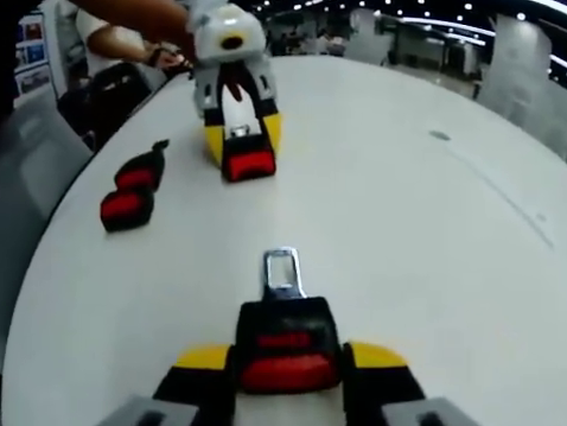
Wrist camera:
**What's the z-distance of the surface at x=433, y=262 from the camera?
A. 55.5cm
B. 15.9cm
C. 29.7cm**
B.

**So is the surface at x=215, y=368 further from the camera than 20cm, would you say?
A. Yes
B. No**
B.

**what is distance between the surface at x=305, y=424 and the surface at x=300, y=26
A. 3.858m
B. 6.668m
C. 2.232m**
B.

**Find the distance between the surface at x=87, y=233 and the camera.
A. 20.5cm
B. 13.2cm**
A.

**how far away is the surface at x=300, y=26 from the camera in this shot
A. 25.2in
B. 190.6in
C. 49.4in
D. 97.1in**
B.

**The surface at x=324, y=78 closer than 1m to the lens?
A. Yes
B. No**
A.

